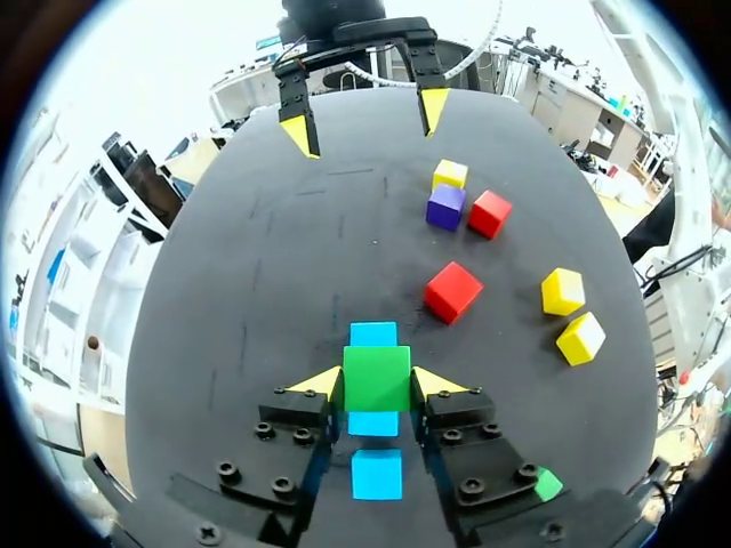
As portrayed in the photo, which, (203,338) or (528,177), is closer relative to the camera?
(203,338)

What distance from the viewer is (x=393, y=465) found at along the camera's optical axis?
0.366 ft

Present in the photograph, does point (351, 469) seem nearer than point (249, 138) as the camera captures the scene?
Yes

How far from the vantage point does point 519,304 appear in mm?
183

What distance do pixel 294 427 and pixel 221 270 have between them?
0.227m

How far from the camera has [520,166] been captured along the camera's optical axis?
0.274m

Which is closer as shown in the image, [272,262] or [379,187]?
[272,262]

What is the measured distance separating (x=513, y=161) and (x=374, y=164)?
20.5 cm

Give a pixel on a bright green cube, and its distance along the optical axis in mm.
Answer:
[376, 377], 102 mm

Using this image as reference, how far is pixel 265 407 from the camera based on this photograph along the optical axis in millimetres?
62

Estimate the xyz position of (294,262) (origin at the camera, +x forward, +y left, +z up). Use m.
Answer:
(0.222, 0.079, 0.017)

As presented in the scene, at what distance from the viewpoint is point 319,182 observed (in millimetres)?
276

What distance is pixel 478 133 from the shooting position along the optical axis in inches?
12.57

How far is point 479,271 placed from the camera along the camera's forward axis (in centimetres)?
20.2

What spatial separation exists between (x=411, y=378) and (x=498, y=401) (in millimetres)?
102

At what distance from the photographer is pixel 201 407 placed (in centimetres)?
15.7

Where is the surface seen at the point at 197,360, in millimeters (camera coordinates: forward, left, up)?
(179, 177, -80)

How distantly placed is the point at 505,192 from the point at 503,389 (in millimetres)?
221
